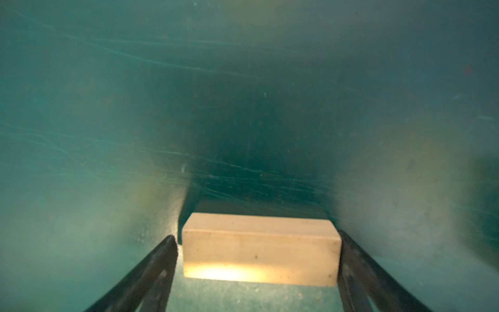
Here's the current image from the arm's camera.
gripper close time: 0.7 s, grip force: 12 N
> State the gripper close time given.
0.7 s
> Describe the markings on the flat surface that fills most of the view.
Thin, light scratches
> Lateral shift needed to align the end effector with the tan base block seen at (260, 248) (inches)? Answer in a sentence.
The TCP must translate sideways to align with the tan base block seen at (260, 248), by 0.2 inches right.
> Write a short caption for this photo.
Block between gripper fingers
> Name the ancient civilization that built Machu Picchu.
The Inca civilization built Machu Picchu.
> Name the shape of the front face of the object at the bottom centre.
Rectangle
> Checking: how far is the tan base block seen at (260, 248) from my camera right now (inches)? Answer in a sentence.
From the lens, the tan base block seen at (260, 248) is about 3.2 inches away.
